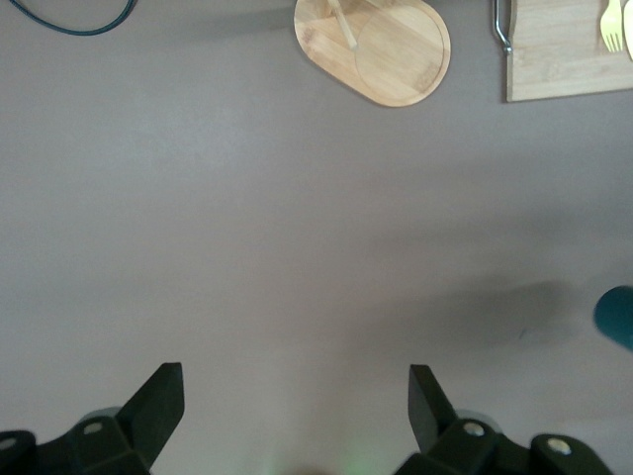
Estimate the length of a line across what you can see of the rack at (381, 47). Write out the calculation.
True size ≈ 19.6 cm
Edges: (305, 53), (450, 53)
Size in the image = 450 - 305 = 145 px
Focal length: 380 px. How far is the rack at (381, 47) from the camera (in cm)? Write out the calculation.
Depth = focal length * true size / size in the image = 380 * 19.6 / 145 = 51.4 cm
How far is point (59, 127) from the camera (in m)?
0.553
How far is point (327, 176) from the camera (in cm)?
56.2
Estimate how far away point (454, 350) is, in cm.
62.3
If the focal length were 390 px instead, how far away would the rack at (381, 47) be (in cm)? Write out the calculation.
Depth = focal length * true size / size in the image = 390 * 19.6 / 145 = 52.7 cm
